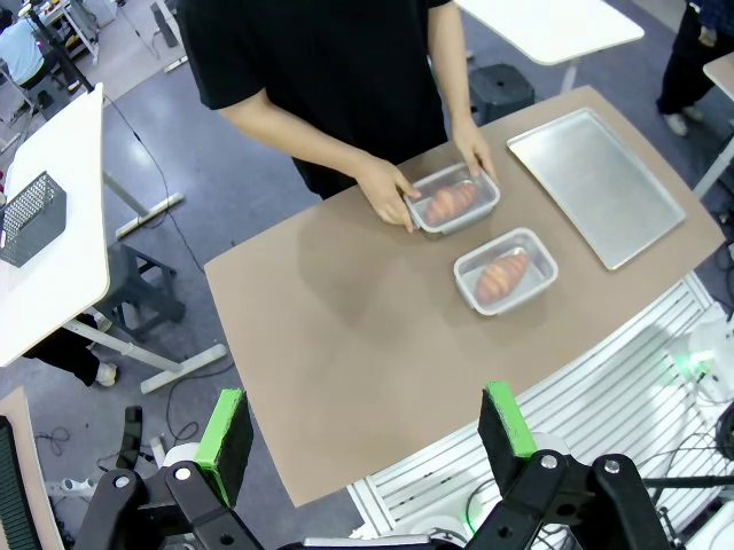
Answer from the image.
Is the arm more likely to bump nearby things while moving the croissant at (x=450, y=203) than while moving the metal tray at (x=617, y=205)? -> no
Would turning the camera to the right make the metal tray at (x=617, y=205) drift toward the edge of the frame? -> no
